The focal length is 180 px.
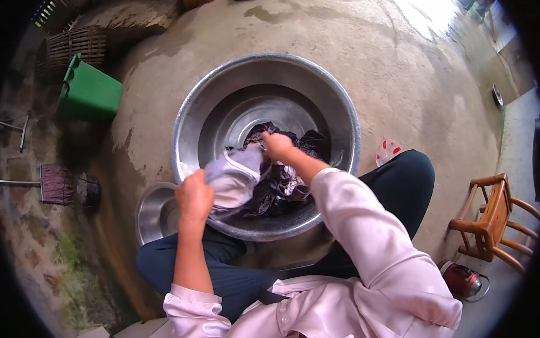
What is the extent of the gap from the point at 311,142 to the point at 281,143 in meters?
0.200

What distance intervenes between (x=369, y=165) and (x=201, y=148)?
0.714 metres

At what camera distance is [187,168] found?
0.639m

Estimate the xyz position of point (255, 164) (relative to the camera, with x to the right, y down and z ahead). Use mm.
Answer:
(-42, -12, 517)

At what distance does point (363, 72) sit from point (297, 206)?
0.718 m

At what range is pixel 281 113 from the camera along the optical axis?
2.408 feet

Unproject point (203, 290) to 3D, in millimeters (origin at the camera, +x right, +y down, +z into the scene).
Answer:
(-126, 235, 275)

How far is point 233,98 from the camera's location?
724 mm

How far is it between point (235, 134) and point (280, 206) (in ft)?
1.151

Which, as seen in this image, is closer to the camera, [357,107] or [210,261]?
[210,261]

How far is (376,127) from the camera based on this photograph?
69.8 centimetres

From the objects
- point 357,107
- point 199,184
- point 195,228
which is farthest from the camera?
point 357,107

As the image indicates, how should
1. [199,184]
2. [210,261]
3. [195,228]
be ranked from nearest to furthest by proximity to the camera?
[195,228] < [199,184] < [210,261]

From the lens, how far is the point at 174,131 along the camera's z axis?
608 mm

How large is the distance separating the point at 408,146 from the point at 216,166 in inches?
32.33

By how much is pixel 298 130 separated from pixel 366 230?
550 millimetres

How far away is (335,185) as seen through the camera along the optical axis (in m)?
0.323

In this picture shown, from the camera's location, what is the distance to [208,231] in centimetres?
52.5

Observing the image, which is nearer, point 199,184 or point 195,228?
point 195,228

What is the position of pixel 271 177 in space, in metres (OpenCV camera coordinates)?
(0.005, 0.027, 0.617)

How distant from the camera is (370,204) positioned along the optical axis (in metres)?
0.268

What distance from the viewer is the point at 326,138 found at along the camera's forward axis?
680 mm
